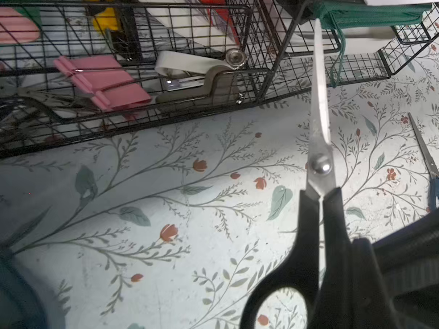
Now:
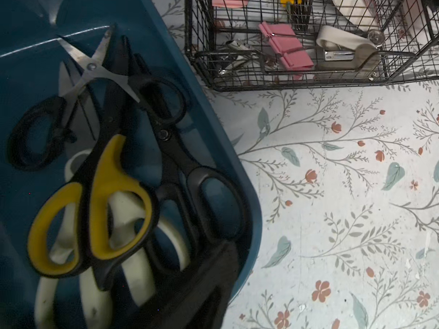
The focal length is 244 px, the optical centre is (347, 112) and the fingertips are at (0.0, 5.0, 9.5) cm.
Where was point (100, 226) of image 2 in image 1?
out of view
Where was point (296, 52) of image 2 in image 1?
[120, 87]
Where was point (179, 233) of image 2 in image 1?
out of view
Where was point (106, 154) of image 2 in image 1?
out of view
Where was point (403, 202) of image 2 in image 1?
[295, 226]
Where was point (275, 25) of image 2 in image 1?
[87, 58]
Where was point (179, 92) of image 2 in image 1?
out of view
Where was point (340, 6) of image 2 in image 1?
[172, 27]
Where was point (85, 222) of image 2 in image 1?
out of view
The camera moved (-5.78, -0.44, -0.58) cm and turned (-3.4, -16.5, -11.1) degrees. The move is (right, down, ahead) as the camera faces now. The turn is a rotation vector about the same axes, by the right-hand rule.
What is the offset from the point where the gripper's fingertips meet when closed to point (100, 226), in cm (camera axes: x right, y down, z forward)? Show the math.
Match in image 1: out of view, so can't triangulate
Estimated depth ≈ 16.0 cm
Right of the camera ≈ -16.3 cm
Down from the camera ≈ 7.0 cm
From the fingertips = (right, down, depth) - fingertips = (-16.3, 7.0, 16.0) - (0.0, 5.0, 9.5) = (-16.3, 2.0, 6.5) cm
Would closing now pinch that exact spot? no
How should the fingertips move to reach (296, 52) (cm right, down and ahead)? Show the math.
Match in image 1: (120, 87)
Lens distortion: small
With the camera's turn undone = (120, 87) rotated by (3.4, 16.5, 11.1) degrees = (232, 48)
Disparity in x = 232 - 296 = -64 px
Pixels from centre = 232 - 347 = -115 px
Depth = (focal length · move right - pixels from centre · move ahead) / disparity = (244 · (-5.78) - (-115) · (-0.58)) / (-64) = (-1410.32 - 66.7) / (-64) = -1477.02 / (-64) = 23.1 cm
Right of the camera ≈ -4.8 cm
Down from the camera ≈ -5.3 cm
From the fingertips = (right, down, depth) - fingertips = (-4.8, -5.3, 23.1) - (0.0, 5.0, 9.5) = (-4.8, -10.3, 13.6) cm
Would closing now pinch that exact spot? no
